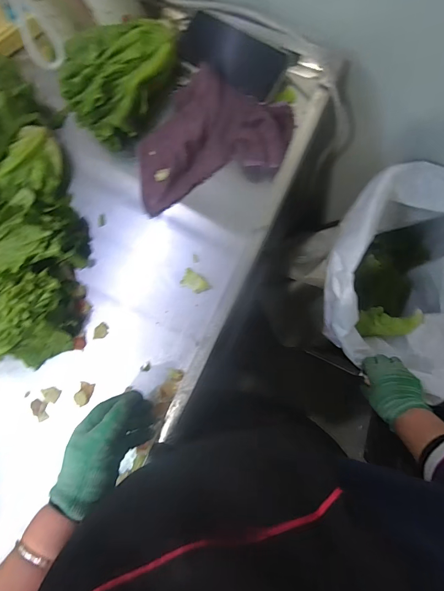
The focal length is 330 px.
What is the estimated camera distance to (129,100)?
1.488 feet

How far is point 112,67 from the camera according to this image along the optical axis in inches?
17.24

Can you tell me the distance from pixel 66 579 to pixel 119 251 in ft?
4.190

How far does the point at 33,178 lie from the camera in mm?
461

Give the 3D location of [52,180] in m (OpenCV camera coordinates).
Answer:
(-0.239, -0.163, 0.470)

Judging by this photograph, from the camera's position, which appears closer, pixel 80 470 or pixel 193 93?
pixel 80 470

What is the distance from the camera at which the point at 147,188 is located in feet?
1.564

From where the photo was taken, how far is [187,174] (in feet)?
1.561

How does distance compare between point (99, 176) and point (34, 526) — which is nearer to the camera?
point (34, 526)

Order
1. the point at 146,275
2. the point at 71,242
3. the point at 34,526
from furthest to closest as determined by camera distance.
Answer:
the point at 146,275, the point at 71,242, the point at 34,526

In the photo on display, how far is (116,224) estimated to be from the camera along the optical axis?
139.1cm

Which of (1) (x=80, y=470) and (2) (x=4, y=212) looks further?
(2) (x=4, y=212)

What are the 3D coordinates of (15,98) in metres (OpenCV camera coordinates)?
(-0.286, -0.273, 0.461)

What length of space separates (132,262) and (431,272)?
3.658 ft

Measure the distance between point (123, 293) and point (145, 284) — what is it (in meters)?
0.101

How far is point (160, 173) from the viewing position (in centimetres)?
47.7

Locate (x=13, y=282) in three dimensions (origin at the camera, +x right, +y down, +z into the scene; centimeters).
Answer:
(-27.5, -1.7, 43.9)

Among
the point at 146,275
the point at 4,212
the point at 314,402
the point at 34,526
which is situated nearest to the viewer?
the point at 34,526

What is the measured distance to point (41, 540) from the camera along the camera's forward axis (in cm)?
29.8

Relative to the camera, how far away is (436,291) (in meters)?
0.698

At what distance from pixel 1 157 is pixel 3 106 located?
6.5cm

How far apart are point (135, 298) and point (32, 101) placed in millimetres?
1018

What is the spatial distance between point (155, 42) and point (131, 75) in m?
0.053
